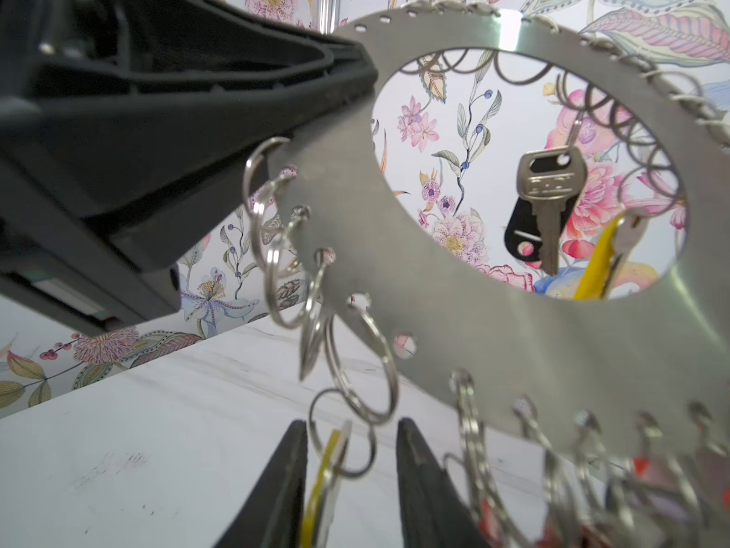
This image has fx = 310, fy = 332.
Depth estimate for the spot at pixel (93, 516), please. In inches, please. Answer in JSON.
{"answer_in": 12.7}
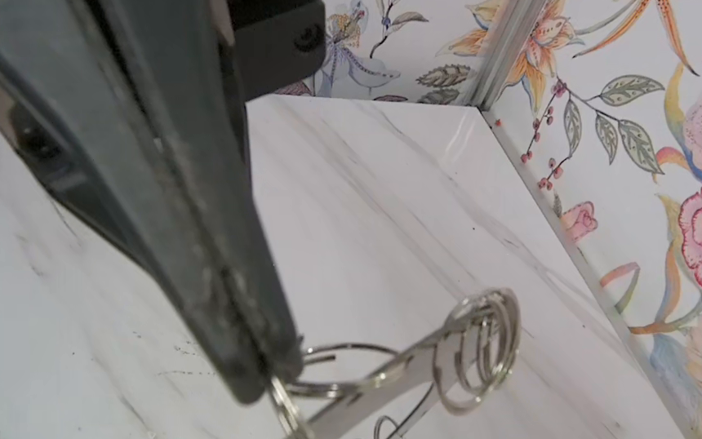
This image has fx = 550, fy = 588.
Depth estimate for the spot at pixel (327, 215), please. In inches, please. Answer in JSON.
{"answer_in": 25.1}
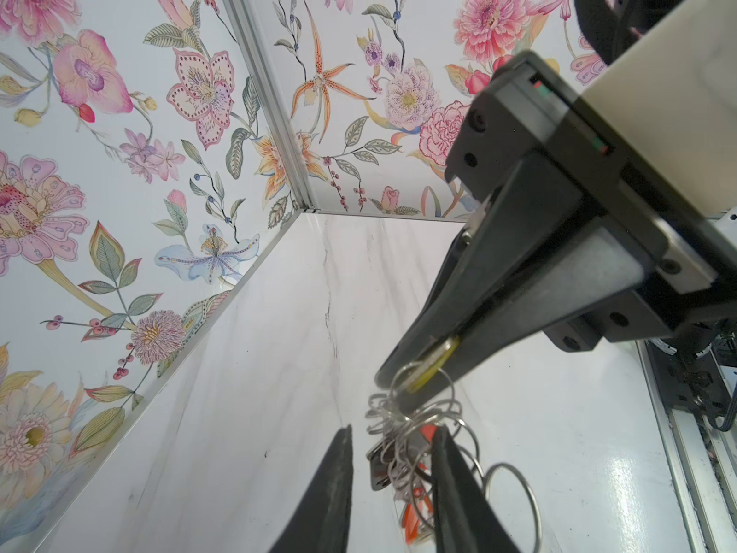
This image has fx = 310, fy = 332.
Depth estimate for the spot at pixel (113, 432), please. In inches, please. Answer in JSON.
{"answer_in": 20.9}
